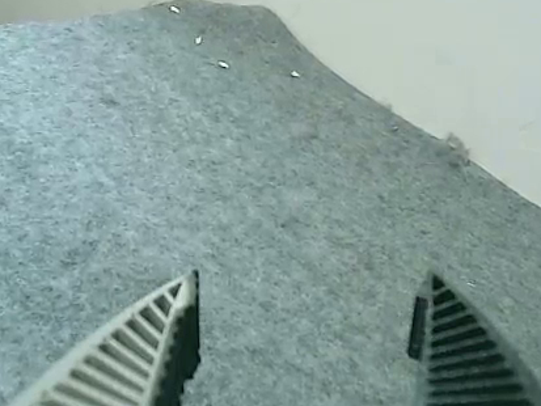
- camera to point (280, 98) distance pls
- 375 mm
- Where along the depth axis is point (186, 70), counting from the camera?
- 371 mm
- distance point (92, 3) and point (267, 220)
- 475 mm
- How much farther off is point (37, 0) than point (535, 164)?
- 283 mm
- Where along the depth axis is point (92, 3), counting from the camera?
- 659 mm
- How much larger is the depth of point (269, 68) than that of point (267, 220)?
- 102 mm
